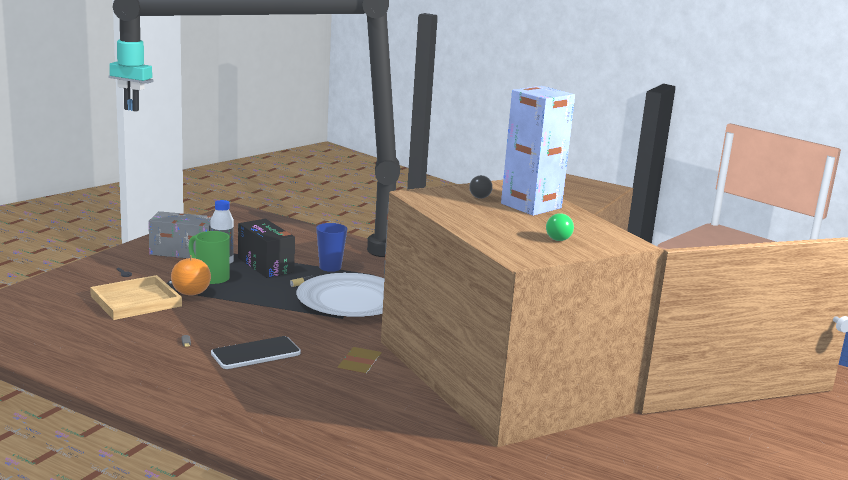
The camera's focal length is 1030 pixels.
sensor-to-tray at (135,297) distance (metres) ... 1.96
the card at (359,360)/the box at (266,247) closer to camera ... card
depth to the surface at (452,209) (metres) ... 1.69
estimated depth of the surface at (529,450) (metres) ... 1.55
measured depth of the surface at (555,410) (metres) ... 1.58
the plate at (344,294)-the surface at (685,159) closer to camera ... plate at (344,294)
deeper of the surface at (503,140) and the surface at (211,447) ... surface at (503,140)
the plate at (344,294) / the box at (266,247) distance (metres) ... 0.19
